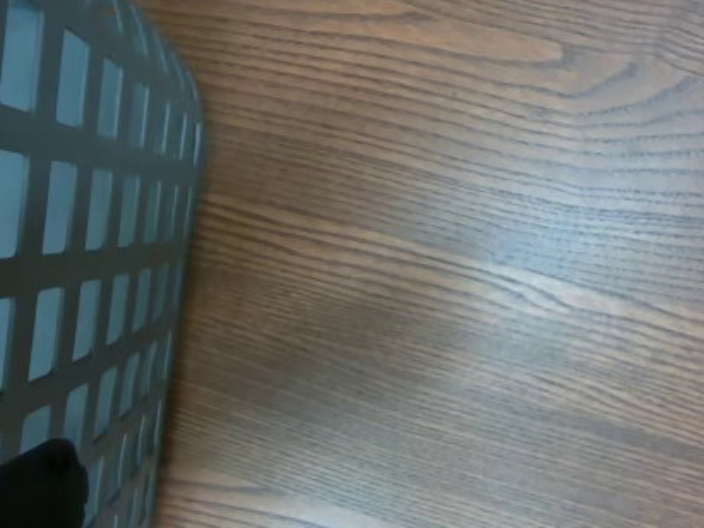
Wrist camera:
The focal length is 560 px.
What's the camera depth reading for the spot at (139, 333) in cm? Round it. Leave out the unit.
24
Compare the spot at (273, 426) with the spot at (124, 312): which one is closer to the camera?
spot at (124, 312)
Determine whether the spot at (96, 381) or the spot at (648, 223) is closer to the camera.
spot at (96, 381)
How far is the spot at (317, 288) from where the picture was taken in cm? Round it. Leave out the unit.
32
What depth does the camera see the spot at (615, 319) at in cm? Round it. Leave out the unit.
30
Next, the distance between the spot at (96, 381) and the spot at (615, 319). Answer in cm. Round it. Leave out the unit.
26
